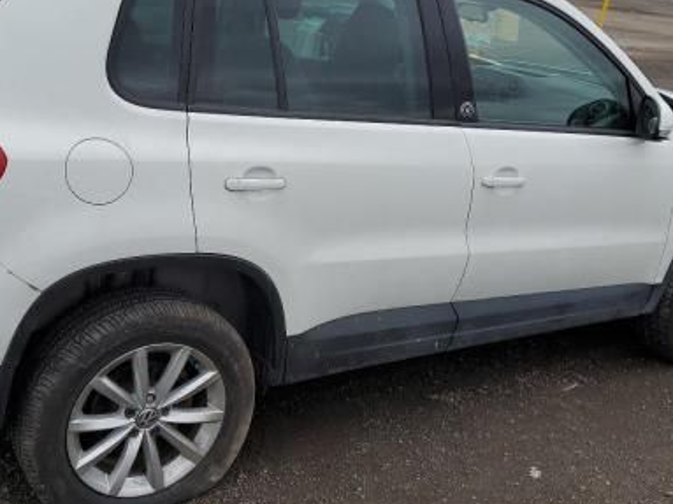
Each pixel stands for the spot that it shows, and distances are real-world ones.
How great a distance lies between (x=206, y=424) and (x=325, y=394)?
96 cm

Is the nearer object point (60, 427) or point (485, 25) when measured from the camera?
point (60, 427)

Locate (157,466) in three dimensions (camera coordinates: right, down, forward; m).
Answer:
(-0.57, 0.68, 2.97)

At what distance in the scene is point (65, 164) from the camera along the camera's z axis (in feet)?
8.20

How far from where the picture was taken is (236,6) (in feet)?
9.45

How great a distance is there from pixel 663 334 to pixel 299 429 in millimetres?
1811

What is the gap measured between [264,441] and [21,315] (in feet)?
4.07

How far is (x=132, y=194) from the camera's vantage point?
2.61 metres

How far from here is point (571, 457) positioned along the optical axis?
11.9 ft

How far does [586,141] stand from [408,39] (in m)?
0.88

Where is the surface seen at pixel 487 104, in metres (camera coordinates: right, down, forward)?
(0.55, -0.54, 3.44)

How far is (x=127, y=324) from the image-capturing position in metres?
2.70

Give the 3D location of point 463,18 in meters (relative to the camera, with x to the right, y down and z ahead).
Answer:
(0.46, -0.85, 3.40)

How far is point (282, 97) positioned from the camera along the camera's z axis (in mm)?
2944

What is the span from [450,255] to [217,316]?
3.09ft

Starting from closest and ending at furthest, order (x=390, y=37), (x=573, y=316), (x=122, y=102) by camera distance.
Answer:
(x=122, y=102)
(x=390, y=37)
(x=573, y=316)

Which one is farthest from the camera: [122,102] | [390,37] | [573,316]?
[573,316]

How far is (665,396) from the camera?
4227 millimetres

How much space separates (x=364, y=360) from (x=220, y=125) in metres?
1.05

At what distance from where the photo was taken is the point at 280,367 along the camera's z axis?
10.3 feet

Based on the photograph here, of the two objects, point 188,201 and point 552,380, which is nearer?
point 188,201

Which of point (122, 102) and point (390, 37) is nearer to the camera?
point (122, 102)

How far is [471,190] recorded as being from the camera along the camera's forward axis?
11.0 ft
